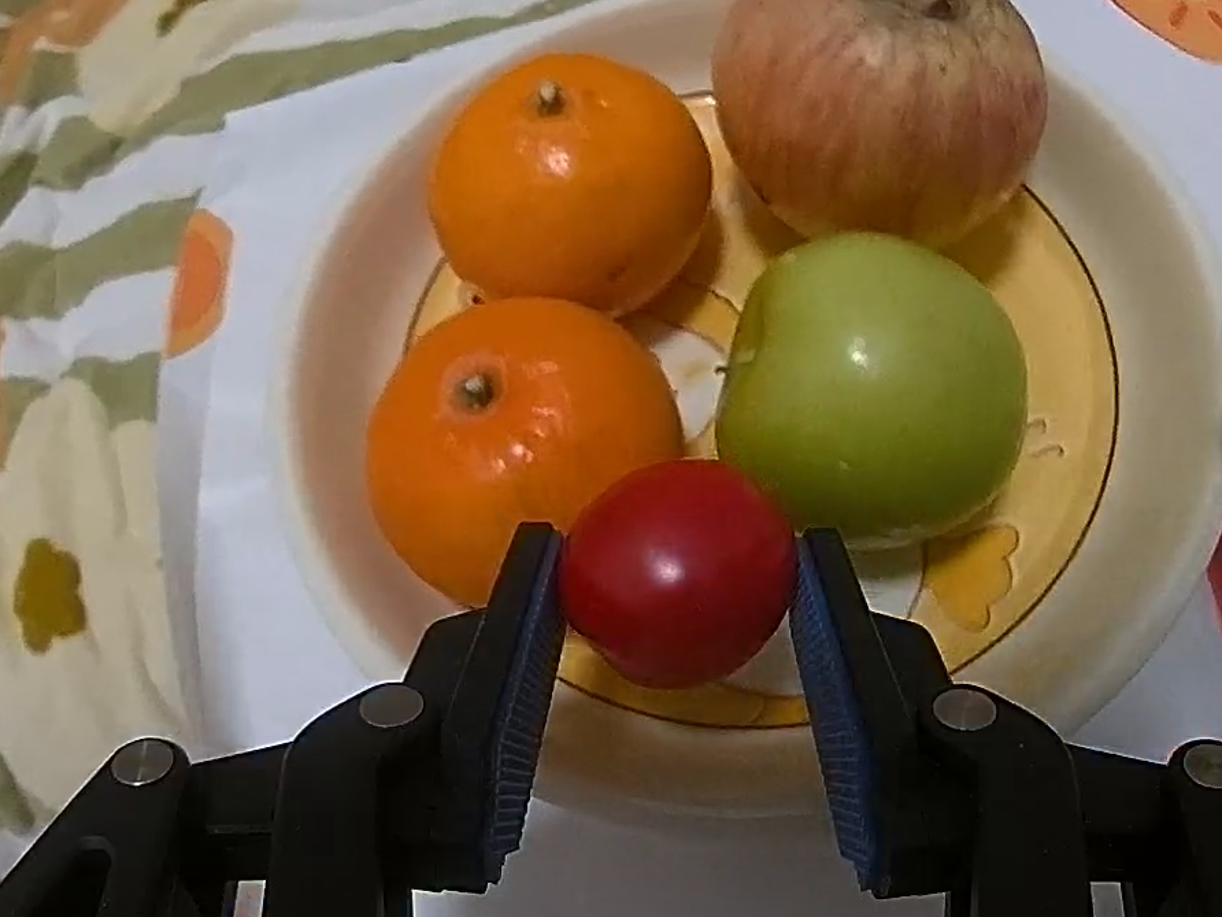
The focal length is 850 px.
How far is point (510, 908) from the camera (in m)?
0.133
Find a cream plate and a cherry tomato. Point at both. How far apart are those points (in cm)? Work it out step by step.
Cream plate: pixel (1062, 587), depth ≈ 14.3 cm
Cherry tomato: pixel (681, 562), depth ≈ 10.4 cm
Gap across the image ≈ 7.4 cm
Depth gap = 14.3 − 10.4 = 3.9 cm
Straight-line distance = √(gap across the image² + depth gap²) = √(7.4² + 3.9²) = 8.4 cm
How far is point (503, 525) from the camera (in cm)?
13.0
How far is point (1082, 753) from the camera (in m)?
0.073
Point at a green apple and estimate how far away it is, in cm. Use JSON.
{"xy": [871, 407], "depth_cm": 12.6}
